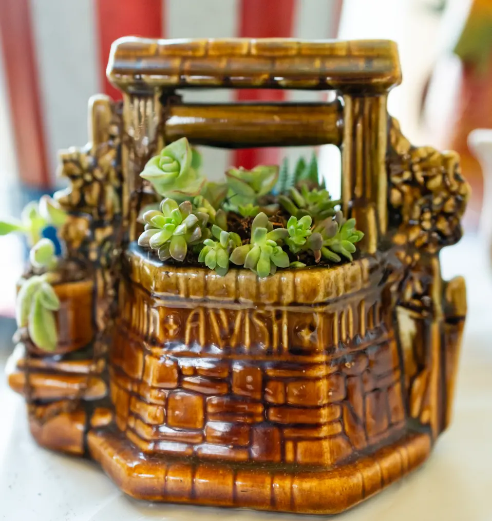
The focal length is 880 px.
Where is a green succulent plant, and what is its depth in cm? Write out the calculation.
Location: (39, 299)
Edge pixels: (38, 347), (41, 238)
Apparent size = √((41 - 38)² + (347 - 238)²) = 109 px
True size ≈ 4.3 cm
Distance from the camera = focal length · true size / apparent size = 880 · 4.3 / 109 = 34.7 cm
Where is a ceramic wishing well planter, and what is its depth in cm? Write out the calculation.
Location: (250, 286)
Edge pixels: (221, 505), (279, 41)
Apparent size = √((279 - 221)² + (505 - 41)²) = 468 px
True size ≈ 17.3 cm
Distance from the camera = focal length · true size / apparent size = 880 · 17.3 / 468 = 32.5 cm
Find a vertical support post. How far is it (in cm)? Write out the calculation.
Location: (365, 164)
Edge pixels: (363, 96), (368, 252)
Apparent size = √((368 - 363)² + (252 - 96)²) = 156 px
True size ≈ 5.9 cm
Distance from the camera = focal length · true size / apparent size = 880 · 5.9 / 156 = 33.3 cm
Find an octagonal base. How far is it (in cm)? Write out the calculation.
Location: (254, 476)
Edge pixels: (103, 467), (419, 465)
Apparent size = √((419 - 103)² + (467 - 465)²) = 316 px
True size ≈ 11.3 cm
Distance from the camera = focal length · true size / apparent size = 880 · 11.3 / 316 = 31.5 cm
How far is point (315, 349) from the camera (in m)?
0.31
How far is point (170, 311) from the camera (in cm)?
31.8
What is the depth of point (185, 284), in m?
0.31
